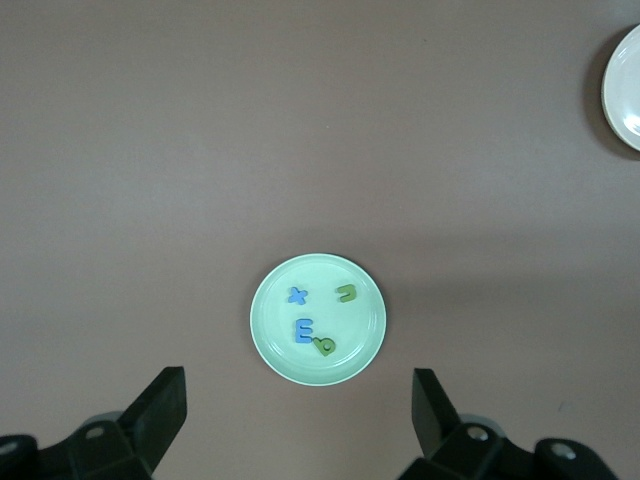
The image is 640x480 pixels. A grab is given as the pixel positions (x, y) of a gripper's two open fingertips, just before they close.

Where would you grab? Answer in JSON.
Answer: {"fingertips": [[286, 331], [339, 333]]}

